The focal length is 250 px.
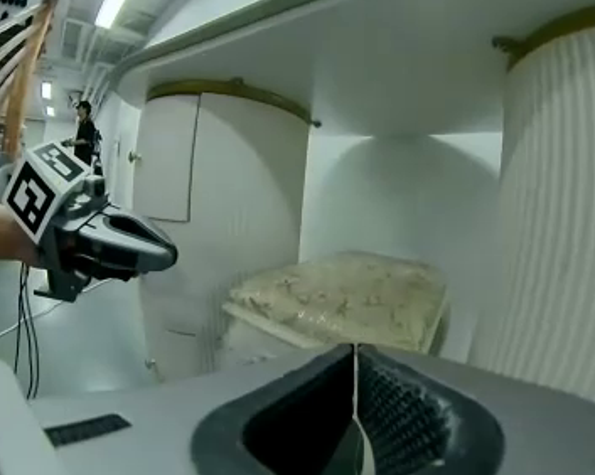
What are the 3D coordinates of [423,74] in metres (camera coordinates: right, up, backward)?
(0.164, 0.224, -0.276)

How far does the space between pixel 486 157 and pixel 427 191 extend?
0.173m

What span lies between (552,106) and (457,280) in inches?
20.66

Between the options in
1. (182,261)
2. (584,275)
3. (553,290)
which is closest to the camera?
(584,275)

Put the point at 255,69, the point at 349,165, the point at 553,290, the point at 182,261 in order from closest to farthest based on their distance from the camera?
the point at 553,290
the point at 255,69
the point at 182,261
the point at 349,165

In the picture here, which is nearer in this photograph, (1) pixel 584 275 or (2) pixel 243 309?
(1) pixel 584 275

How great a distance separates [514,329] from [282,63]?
431mm

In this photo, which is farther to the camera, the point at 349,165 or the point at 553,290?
the point at 349,165

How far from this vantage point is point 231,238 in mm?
473

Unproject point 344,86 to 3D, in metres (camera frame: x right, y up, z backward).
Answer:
(0.069, 0.251, -0.376)

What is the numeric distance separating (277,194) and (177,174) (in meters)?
0.186

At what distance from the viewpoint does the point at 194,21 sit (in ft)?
5.107

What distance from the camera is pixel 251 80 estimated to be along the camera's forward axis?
395mm

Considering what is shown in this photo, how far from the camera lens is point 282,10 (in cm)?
21.5

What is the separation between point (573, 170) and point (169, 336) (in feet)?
2.152

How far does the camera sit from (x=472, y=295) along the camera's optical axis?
527 millimetres

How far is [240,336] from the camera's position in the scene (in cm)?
33.5

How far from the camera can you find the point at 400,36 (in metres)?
0.209

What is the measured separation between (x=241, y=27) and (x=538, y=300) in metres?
0.416

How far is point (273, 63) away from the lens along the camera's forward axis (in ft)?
1.080

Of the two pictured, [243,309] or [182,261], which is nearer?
[243,309]

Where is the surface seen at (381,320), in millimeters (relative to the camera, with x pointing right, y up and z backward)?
(92, -97, -272)

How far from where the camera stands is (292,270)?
0.391m
